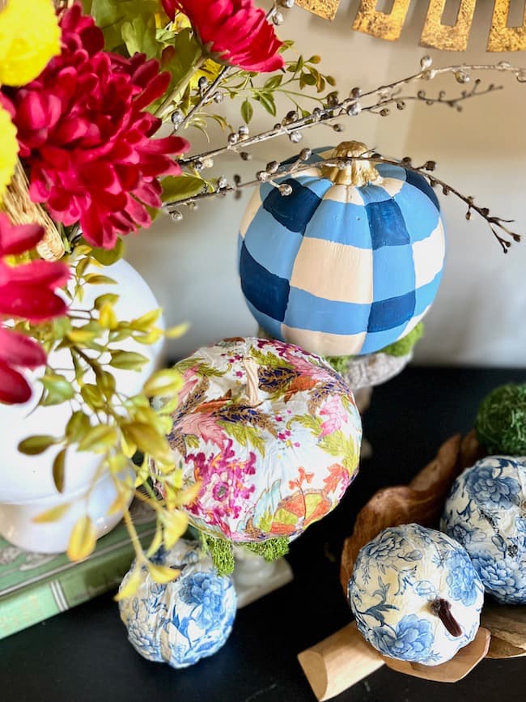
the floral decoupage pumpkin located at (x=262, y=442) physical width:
147 mm
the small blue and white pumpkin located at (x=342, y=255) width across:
163 mm
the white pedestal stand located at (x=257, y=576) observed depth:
826 mm
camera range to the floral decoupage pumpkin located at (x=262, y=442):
646 mm
